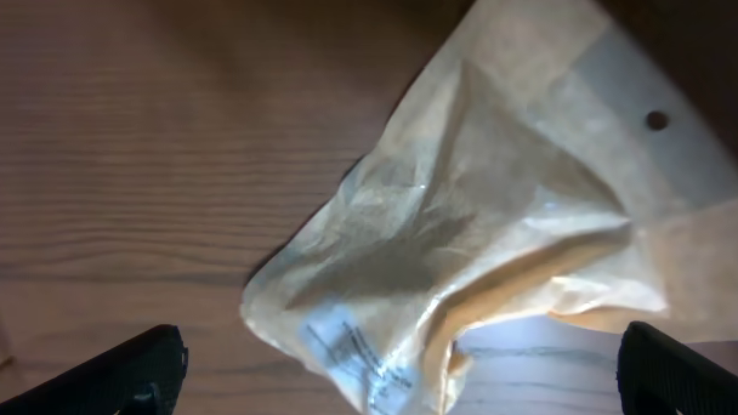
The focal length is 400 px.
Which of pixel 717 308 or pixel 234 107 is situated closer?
pixel 717 308

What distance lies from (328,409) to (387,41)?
22.0 cm

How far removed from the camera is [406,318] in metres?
0.162

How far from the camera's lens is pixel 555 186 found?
15.2cm

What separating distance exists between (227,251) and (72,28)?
0.432 feet

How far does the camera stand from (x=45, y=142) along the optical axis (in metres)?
0.208

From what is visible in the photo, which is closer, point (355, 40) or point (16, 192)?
point (355, 40)

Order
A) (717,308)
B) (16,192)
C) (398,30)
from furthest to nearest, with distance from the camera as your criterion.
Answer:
(16,192)
(398,30)
(717,308)

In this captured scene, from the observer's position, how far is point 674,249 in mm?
145

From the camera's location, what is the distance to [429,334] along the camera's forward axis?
161mm

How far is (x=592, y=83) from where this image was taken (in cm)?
14.5

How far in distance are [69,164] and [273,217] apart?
114 mm

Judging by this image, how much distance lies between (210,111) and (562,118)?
0.528ft

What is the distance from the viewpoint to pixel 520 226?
15.0 cm

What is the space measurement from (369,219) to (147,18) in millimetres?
140

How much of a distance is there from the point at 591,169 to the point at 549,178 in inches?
0.73

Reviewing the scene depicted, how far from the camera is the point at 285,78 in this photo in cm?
18.7

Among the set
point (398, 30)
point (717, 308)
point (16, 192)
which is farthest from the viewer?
point (16, 192)

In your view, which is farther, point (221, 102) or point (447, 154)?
point (221, 102)

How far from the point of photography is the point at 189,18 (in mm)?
182

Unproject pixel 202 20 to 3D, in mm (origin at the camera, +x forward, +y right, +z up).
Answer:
(182, -77, 87)

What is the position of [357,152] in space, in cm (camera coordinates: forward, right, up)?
(19.5, -0.6, 2.7)

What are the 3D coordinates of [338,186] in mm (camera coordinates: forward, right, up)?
(202, -16, 11)
